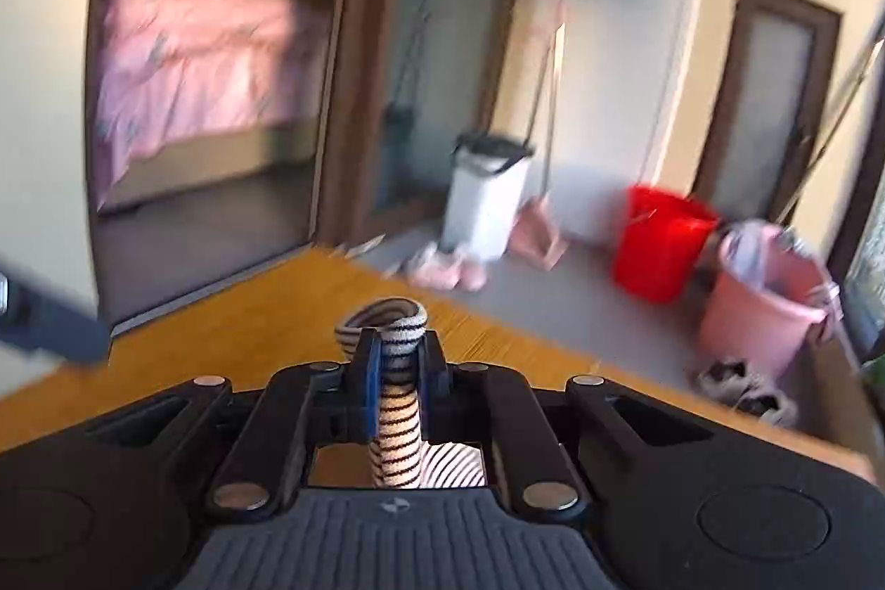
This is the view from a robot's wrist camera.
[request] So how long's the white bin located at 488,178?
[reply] Roughly 0.36 meters at its longest.
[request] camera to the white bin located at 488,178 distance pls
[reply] I'd estimate 1.52 meters.
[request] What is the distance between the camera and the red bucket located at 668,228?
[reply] About 1.48 meters from the camera.
